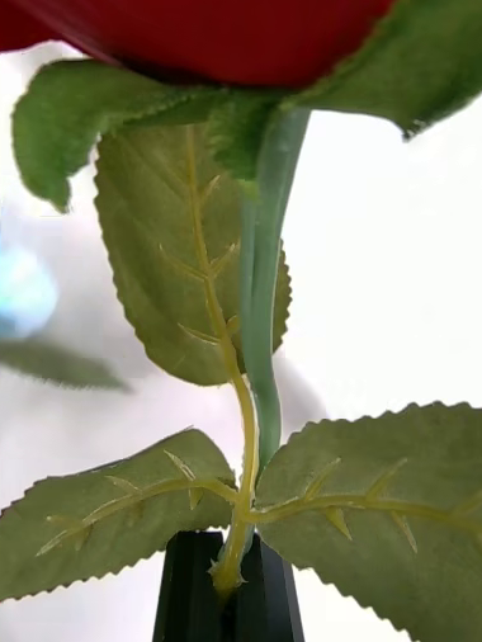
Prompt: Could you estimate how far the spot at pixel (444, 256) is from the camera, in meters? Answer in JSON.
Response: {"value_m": 0.244}

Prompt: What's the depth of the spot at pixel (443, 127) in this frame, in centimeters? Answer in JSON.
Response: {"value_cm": 23.3}

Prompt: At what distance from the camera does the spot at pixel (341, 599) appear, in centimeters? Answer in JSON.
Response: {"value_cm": 28.0}

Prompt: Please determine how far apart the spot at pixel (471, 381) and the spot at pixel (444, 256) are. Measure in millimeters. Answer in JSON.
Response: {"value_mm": 65}

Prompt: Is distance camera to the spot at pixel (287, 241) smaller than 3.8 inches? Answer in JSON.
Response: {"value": false}

